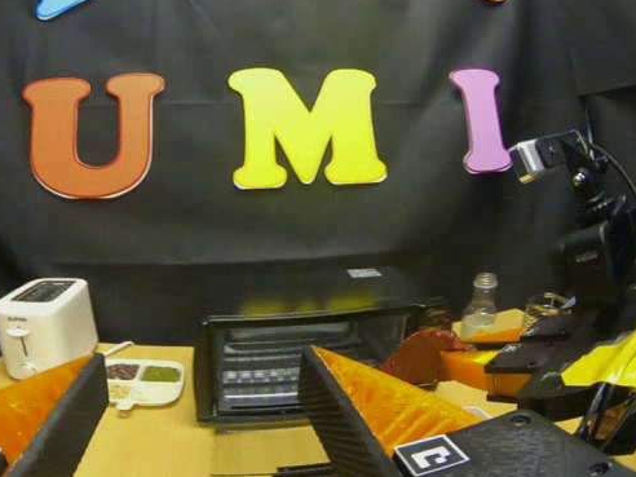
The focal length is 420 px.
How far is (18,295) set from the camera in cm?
52.9

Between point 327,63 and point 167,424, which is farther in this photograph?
point 327,63

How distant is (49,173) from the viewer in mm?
691

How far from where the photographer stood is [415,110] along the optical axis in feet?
2.923

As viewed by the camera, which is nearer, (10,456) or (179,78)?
(10,456)

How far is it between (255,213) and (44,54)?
0.613 meters

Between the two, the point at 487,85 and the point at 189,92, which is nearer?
the point at 189,92

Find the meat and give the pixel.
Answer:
(420, 350)

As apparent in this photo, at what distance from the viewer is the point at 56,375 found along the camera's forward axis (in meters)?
0.110

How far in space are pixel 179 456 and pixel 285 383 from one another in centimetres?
19.2

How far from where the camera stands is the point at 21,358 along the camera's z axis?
0.485 metres

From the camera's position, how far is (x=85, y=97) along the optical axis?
704 millimetres

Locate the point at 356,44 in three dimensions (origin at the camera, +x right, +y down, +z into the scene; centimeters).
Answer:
(11.2, -49.6, 85.9)

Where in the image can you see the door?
[265,450]

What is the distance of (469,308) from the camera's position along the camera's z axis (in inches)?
25.27

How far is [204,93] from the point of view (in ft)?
2.578

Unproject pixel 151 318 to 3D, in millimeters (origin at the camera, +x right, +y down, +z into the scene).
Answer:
(-329, 196, 786)

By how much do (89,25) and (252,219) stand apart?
612 mm

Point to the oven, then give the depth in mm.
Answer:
[278,353], 653 mm

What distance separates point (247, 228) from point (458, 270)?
51.3 centimetres
